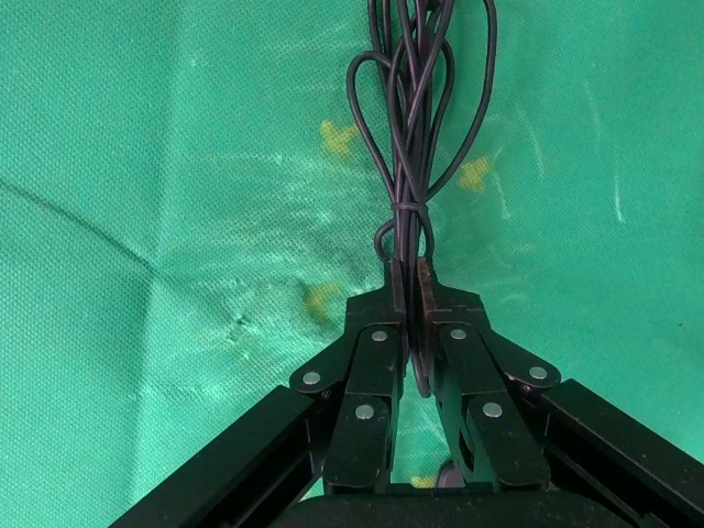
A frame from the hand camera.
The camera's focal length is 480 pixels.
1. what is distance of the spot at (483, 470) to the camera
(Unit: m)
0.079
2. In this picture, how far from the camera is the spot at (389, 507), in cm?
6.5
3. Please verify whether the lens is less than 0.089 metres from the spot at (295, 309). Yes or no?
No.
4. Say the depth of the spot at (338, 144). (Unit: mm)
164
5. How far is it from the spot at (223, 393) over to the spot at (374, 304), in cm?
7.2
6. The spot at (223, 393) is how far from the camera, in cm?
17.1
